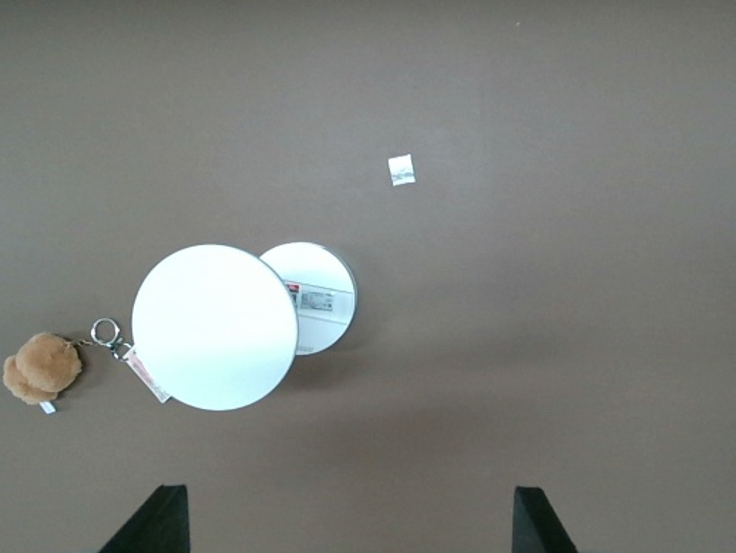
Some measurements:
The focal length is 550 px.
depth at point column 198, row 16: 587 millimetres.
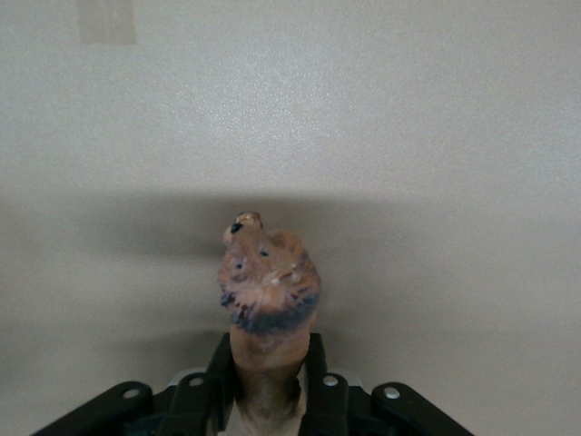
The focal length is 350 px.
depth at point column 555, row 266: 175 millimetres.
